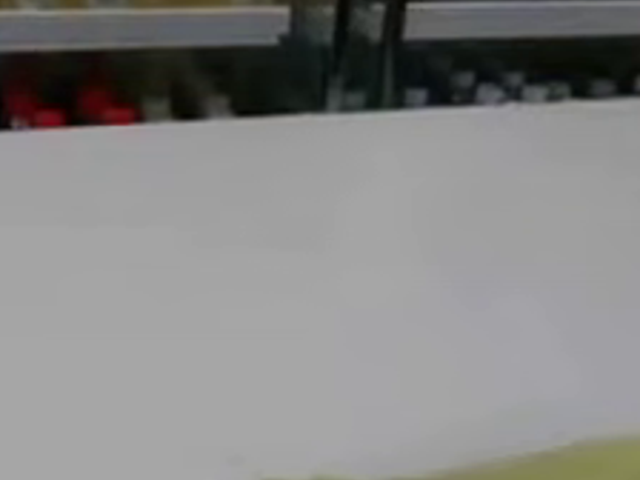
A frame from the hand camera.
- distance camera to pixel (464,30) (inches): 42
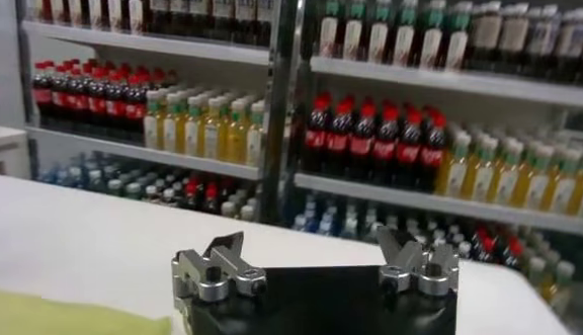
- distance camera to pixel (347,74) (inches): 38
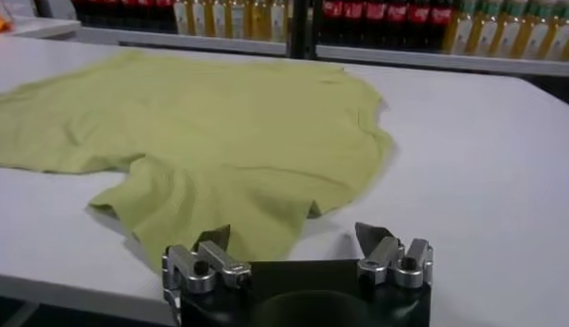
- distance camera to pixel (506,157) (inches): 14
